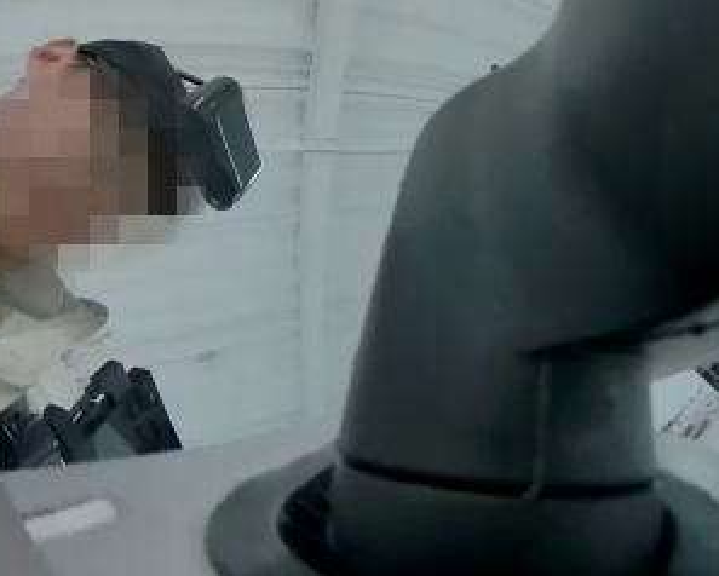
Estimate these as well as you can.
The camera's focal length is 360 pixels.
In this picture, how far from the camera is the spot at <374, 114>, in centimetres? In camera coordinates, the spot at <374, 114> has a depth of 189.9 centimetres.
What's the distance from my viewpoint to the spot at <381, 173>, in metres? The camera is separated from the spot at <381, 173> by 2.203 metres.
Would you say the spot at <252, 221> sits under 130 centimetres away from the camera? no
